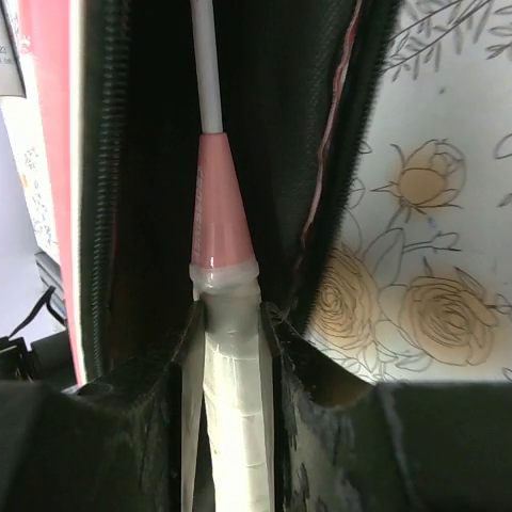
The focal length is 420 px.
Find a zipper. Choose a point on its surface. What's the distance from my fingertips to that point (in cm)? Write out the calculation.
Where the fingertips would meet: pixel (229, 315), depth ≈ 14.9 cm
Zipper: pixel (376, 26), depth ≈ 10.7 cm
Forward = object depth - fingertip depth = 10.7 - 14.9 = -4.2 cm
Right of the fingertips ≈ 3.8 cm
Down from the fingertips ≈ -8.0 cm
Straight-line distance = sqrt(forward^2 + right^2 + down^2) = sqrt((-4.2)^2 + 3.8^2 + (-8.0)^2) = 9.8 cm
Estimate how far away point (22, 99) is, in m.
0.441
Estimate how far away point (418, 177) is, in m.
0.109
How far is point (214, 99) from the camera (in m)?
0.115
